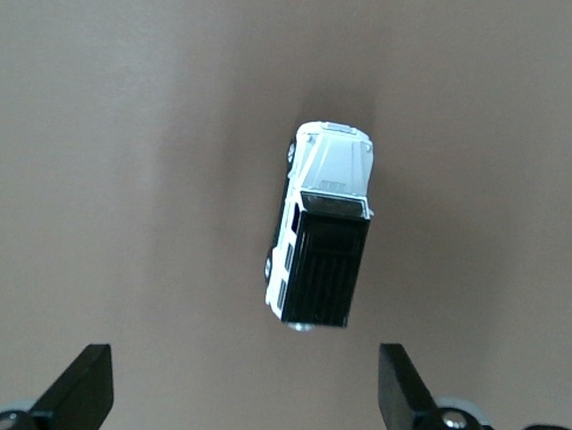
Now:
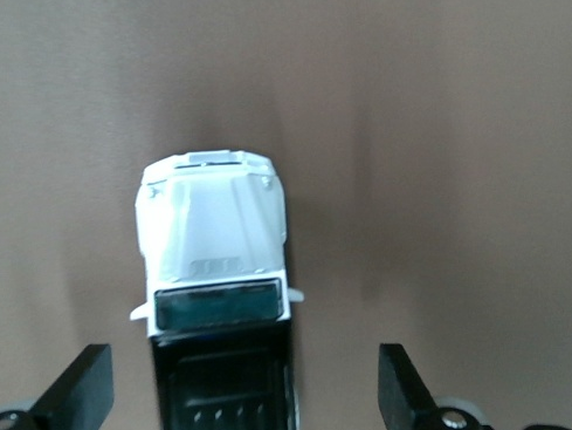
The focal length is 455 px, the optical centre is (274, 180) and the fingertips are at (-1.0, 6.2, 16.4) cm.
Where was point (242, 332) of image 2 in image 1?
[346, 220]
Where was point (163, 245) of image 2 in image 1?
[308, 167]
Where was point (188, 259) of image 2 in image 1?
[320, 178]
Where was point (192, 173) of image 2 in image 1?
[332, 134]
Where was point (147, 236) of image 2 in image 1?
[300, 160]
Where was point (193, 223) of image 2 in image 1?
[327, 160]
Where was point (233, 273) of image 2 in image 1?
[341, 192]
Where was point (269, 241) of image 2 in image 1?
[362, 180]
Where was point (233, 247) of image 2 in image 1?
[344, 178]
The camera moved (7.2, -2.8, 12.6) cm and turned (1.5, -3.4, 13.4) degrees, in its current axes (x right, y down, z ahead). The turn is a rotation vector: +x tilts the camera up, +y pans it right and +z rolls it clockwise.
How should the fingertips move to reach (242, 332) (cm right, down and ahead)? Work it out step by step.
Match in image 1: (346, 220)
Lens distortion: small
Corrected for the turn = (346, 220) rotated by (-1.5, 3.4, -13.4) degrees = (383, 211)
Parallax in x = 383 - 242 = 141 px
Pixels from centre = 383 - 274 = 109 px
Depth = (focal length * move right - pixels from centre * move ahead) / parallax = (455 * 7.2 - 109 * 12.6) / 141 = (3276 - 1373.4) / 141 = 1902.6 / 141 = 13.5 cm
Right of the camera = (x - centre x) * depth / focal length = (242 - 274) * 13.5 / 455 = -0.9 cm
Down from the camera = (y - centre y) * depth / focal length = (332 - 180) * 13.5 / 455 = 4.5 cm
Offset = (right, down, depth) - fingertips = (-0.9, 4.5, 13.5) - (-1.0, 6.2, 16.4) = (0.1, -1.7, -2.9) cm
Between the fingers? no
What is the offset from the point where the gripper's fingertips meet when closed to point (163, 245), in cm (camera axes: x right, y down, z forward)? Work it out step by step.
Match in image 1: (308, 167)
Lens distortion: small
Corrected for the turn = (308, 167) rotated by (-1.5, 3.4, -13.4) degrees = (332, 168)
Parallax in x = 332 - 163 = 169 px
Pixels from centre = 332 - 274 = 58 px
Depth = (focal length * move right - pixels from centre * move ahead) / parallax = (455 * 7.2 - 58 * 12.6) / 169 = (3276 - 730.8) / 169 = 2545.2 / 169 = 15.1 cm
Right of the camera = (x - centre x) * depth / focal length = (163 - 274) * 15.1 / 455 = -3.7 cm
Down from the camera = (y - centre y) * depth / focal length = (245 - 180) * 15.1 / 455 = 2.2 cm
Offset = (right, down, depth) - fingertips = (-3.7, 2.2, 15.1) - (-1.0, 6.2, 16.4) = (-2.7, -4.0, -1.3) cm
Between the fingers? no
